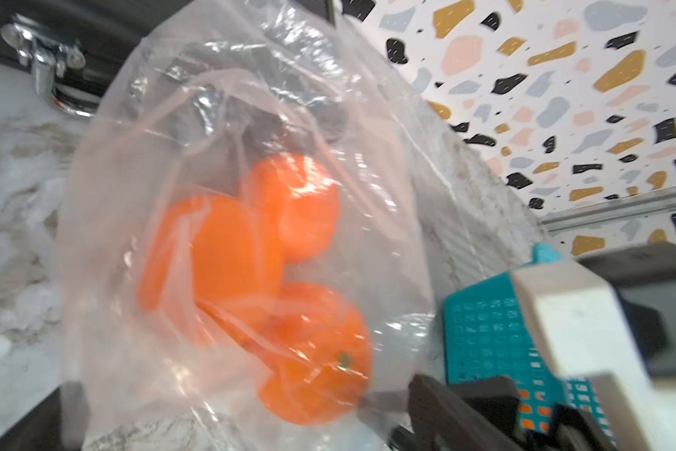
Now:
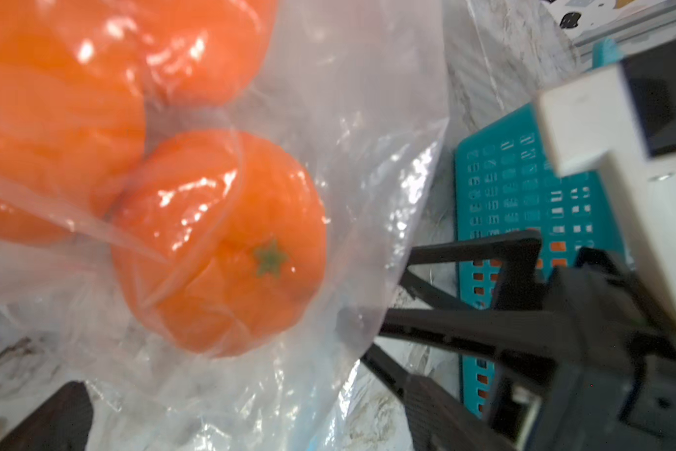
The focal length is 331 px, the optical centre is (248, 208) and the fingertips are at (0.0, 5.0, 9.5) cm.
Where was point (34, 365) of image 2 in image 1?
[158, 420]
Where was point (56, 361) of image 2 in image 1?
[172, 419]
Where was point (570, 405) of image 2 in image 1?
out of view
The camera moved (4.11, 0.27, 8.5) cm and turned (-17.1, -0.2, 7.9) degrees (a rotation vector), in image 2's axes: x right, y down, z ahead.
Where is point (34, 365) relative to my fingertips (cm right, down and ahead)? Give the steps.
In image 1: (158, 420)
Lens distortion: small
With the camera's turn undone = (158, 420) rotated by (17.1, 0.2, -7.9) degrees = (191, 309)
Parallax in x = 191 - 34 = 157 px
Pixels from centre = 191 - 248 = -57 px
Depth = (focal length * move right - pixels from centre * move ahead) / parallax = (331 * 4.11 - (-57) * 8.5) / 157 = (1360.41 - (-484.5)) / 157 = 1844.91 / 157 = 11.8 cm
Right of the camera ~ -7.7 cm
Down from the camera ~ 5.2 cm
Offset = (right, down, depth) - fingertips = (-7.7, 5.2, 11.8) - (0.0, 5.0, 9.5) = (-7.7, 0.2, 2.3) cm
Between the fingers? no
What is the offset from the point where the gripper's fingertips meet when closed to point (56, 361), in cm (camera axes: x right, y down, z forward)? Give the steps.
In image 1: (172, 419)
Lens distortion: small
With the camera's turn undone = (172, 419) rotated by (17.1, 0.2, -7.9) degrees = (203, 306)
Parallax in x = 203 - 56 = 147 px
Pixels from centre = 203 - 248 = -45 px
Depth = (focal length * move right - pixels from centre * move ahead) / parallax = (331 * 4.11 - (-45) * 8.5) / 147 = (1360.41 - (-382.5)) / 147 = 1742.91 / 147 = 11.9 cm
Right of the camera ~ -6.9 cm
Down from the camera ~ 5.1 cm
Offset = (right, down, depth) - fingertips = (-6.9, 5.1, 11.9) - (0.0, 5.0, 9.5) = (-6.9, 0.1, 2.4) cm
Between the fingers? no
